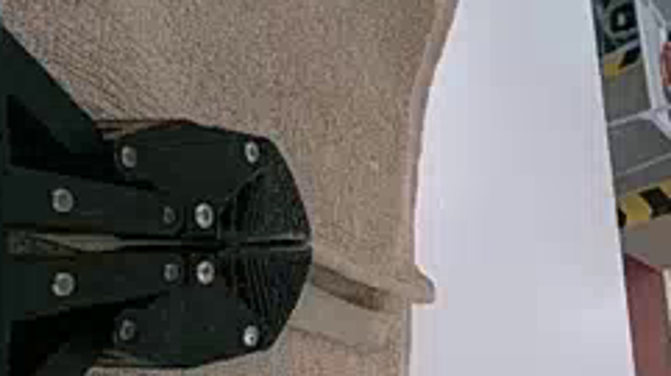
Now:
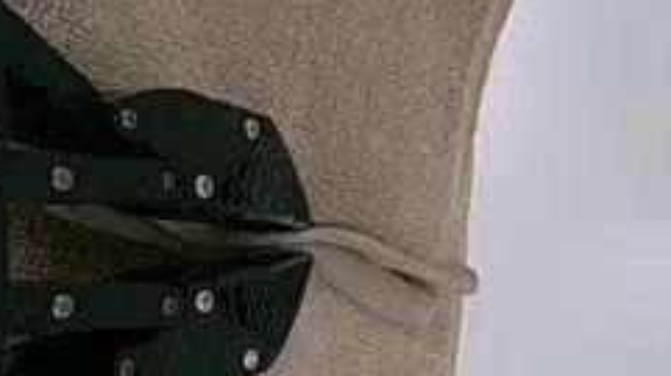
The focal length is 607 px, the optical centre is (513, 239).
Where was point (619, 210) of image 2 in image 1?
[551, 244]
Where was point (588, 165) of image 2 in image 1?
[520, 202]
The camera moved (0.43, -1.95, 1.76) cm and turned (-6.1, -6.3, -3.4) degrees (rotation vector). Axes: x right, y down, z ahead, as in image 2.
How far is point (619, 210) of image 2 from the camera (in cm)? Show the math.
Same point in image 1: (551, 244)
Lens distortion: small
Corrected for the turn = (551, 244) rotated by (6.1, 6.3, 3.4) degrees = (621, 183)
Disparity in y = 183 − 210 = -27 px
Pixels from centre = 183 − 239 = -56 px
Depth = (focal length × move down − pixels from centre × move ahead) / disparity = (607 × (-1.95) − (-56) × 1.76) / (-27) = (-1183.65 − (-98.56)) / (-27) = -1085.09 / (-27) = 40.2 cm
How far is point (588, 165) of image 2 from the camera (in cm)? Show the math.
Same point in image 1: (520, 202)
Lens distortion: small
Corrected for the turn = (520, 202) rotated by (6.1, 6.3, 3.4) degrees = (592, 138)
Disparity in y = 138 − 165 = -27 px
Pixels from centre = 138 − 239 = -101 px
Depth = (focal length × move down − pixels from centre × move ahead) / disparity = (607 × (-1.95) − (-101) × 1.76) / (-27) = (-1183.65 − (-177.76)) / (-27) = -1005.89 / (-27) = 37.3 cm
